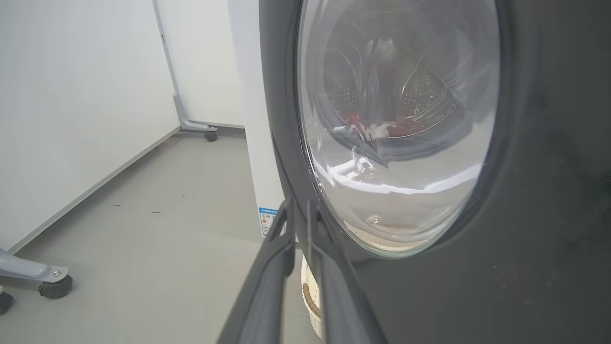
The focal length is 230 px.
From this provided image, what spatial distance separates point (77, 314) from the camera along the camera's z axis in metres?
0.388

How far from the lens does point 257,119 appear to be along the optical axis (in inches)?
16.26
